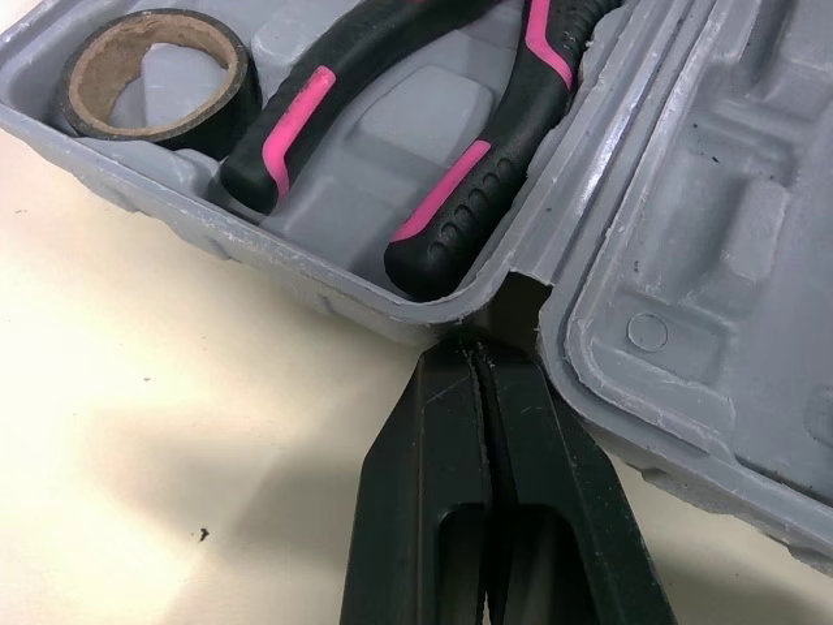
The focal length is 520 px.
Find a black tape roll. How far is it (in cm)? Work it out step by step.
Position in the image: (220, 106)
Edge pixels: (68, 62), (258, 93)
Size in pixels = √((258 − 68)² + (93 − 62)²) = 193 px
Physical size ≈ 3.9 cm
Distance = focal length × physical size ÷ size in pixels = 520 × 3.9 ÷ 193 = 10.5 cm
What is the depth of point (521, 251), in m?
0.08
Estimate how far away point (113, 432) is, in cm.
9.8
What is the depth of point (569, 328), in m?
0.08
